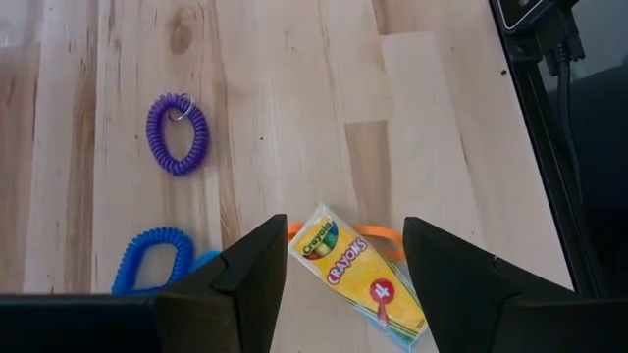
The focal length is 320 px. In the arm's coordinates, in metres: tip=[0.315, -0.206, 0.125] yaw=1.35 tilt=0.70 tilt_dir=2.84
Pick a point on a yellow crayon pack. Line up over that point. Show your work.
Yellow crayon pack: pixel (328, 245)
Spot straight below the gripper: (323, 260)
Offset right in the image ≈ 0.003 m
Offset up in the image ≈ 0.009 m
Image right, in the arm's axes = (cos(yaw), sin(yaw)) = (cos(1.35), sin(1.35)) = (0.219, 0.976)
Image up, in the arm's axes = (-sin(yaw), cos(yaw)) = (-0.976, 0.219)
Move = offset right × image right + offset up × image up = 0.003 × (0.219, 0.976) + 0.009 × (-0.976, 0.219) = (-0.008, 0.005) m
Target = tip + move = (0.315, -0.206) + (-0.008, 0.005) = (0.307, -0.201) m
Distance to move = √((-0.008)² + 0.005²) = 0.009 m
Lined up before moving (within 0.02 m)? 0.009 < 0.02, so yes
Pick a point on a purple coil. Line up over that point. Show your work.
Purple coil: pixel (171, 101)
Spot straight below the gripper: (323, 260)
Offset right in the image ≈ -0.112 m
Offset up in the image ≈ 0.113 m
Image right, in the arm's axes = (cos(yaw), sin(yaw)) = (cos(1.35), sin(1.35)) = (0.219, 0.976)
Image up, in the arm's axes = (-sin(yaw), cos(yaw)) = (-0.976, 0.219)
Move = offset right × image right + offset up × image up = -0.112 × (0.219, 0.976) + 0.113 × (-0.976, 0.219) = (-0.135, -0.085) m
Target = tip + move = (0.315, -0.206) + (-0.135, -0.085) = (0.180, -0.291) m
Distance to move = √((-0.135)² + (-0.085)²) = 0.160 m
Lined up before moving (within 0.02 m)? 0.160 ≥ 0.02, so no
